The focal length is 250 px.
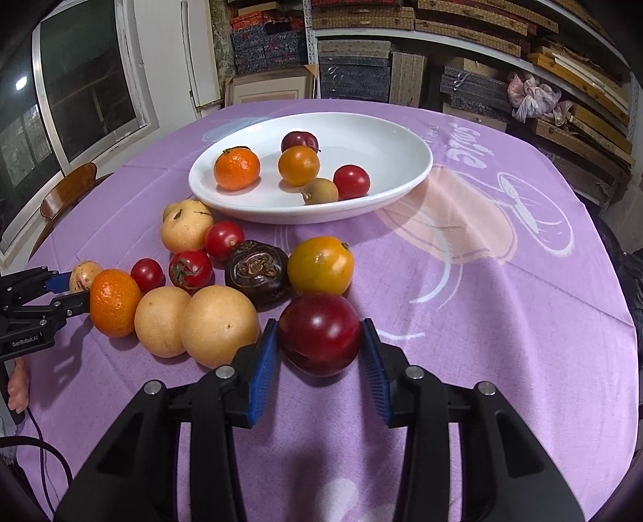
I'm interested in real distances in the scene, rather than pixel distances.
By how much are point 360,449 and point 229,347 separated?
0.262 feet

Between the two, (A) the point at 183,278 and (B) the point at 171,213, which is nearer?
(A) the point at 183,278

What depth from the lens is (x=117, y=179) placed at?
1.182 feet

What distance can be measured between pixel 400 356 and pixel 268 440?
0.078m

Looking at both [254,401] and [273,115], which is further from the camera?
[273,115]

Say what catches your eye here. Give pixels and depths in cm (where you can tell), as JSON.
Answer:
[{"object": "dark red plum", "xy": [320, 333], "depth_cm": 9.9}, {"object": "mandarin", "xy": [236, 169], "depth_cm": 20.8}, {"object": "dark wrinkled fruit", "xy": [257, 271], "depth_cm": 14.4}, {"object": "cherry tomato", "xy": [351, 182], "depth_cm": 18.8}, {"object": "white oval plate", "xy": [402, 161], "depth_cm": 24.2}, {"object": "wooden chair", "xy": [68, 193]}]

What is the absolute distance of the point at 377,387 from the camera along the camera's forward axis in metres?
0.081

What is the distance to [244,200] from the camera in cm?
21.9

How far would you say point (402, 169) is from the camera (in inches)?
9.05

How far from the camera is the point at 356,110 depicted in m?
0.467

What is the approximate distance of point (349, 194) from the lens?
0.630 feet

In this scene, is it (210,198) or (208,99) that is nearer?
(210,198)

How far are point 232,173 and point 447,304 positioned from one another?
209 millimetres

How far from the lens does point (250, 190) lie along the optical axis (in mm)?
230

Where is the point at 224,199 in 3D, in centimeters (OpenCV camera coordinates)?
(-9.0, -6.2, 21.9)

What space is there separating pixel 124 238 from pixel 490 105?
4.617 feet

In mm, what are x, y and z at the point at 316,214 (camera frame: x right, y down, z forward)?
(-1, -33, 159)

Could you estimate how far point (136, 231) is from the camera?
22.2cm
